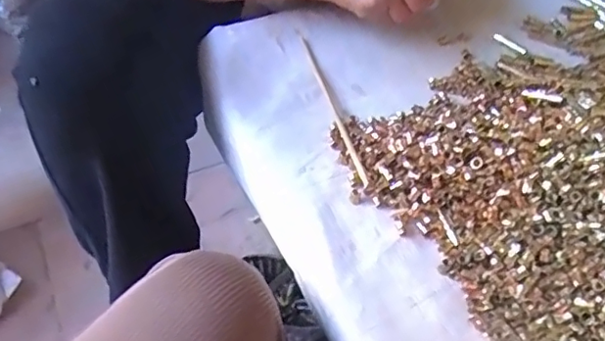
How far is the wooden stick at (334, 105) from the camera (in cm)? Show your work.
Edges: (301, 36), (367, 185)
Actual size: about 15.7 cm
Size in the image = sqrt((367 - 301)^2 + (185 - 36)^2) = 163 px
Focal length: about 570 px
Distance from the camera = focal length * actual size / size in the image = 570 * 15.7 / 163 = 54.9 cm
